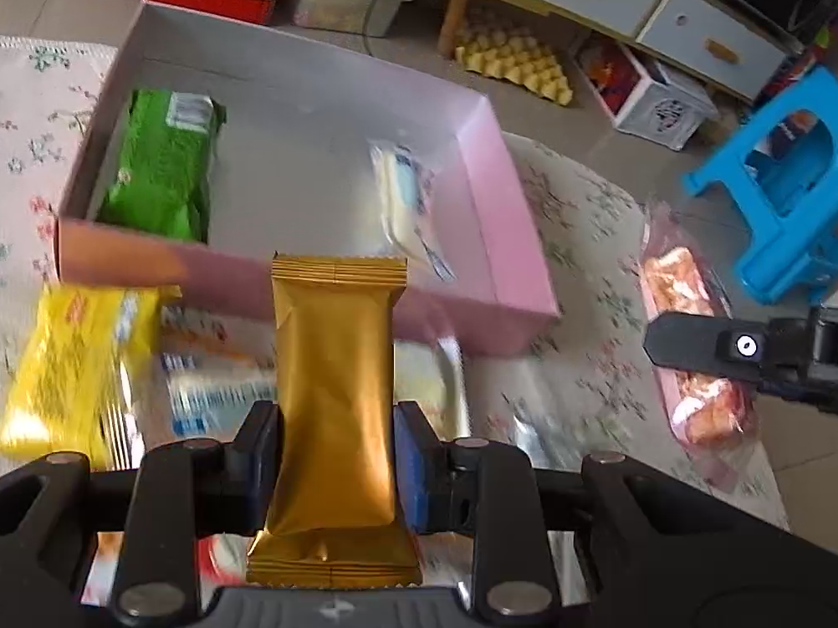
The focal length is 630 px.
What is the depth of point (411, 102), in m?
0.432
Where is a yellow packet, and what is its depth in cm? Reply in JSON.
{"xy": [81, 375], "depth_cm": 22.3}
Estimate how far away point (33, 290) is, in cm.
26.7
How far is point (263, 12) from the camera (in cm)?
105.0
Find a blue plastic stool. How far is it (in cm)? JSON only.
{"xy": [815, 205], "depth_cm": 97.5}
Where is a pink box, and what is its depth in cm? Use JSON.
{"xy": [290, 178], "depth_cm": 37.2}
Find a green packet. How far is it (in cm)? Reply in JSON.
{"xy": [160, 190], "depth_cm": 27.1}
